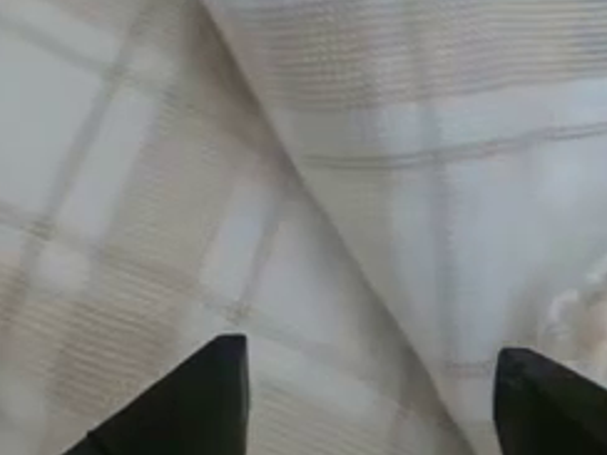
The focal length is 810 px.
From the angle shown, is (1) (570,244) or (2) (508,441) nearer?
(2) (508,441)

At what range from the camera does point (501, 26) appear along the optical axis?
0.493 ft

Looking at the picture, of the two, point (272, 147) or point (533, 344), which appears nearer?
point (533, 344)

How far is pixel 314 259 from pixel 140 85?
0.179ft

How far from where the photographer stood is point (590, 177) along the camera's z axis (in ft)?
0.512

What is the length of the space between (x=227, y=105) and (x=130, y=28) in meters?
0.027

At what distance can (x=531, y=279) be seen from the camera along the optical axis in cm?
15.2

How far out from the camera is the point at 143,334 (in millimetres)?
161

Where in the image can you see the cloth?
(252,110)

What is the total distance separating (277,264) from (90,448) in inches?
4.25

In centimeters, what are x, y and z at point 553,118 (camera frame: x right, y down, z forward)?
(4.8, -2.1, 15.4)

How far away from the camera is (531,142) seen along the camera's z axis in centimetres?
15.2

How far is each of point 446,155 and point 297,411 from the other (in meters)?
0.063

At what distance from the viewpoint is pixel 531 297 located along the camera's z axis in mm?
152

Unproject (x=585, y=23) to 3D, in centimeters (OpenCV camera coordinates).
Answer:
(5.5, -3.9, 15.6)

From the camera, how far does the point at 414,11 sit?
0.146 meters

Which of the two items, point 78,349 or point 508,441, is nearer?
point 508,441

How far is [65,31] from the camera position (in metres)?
0.173
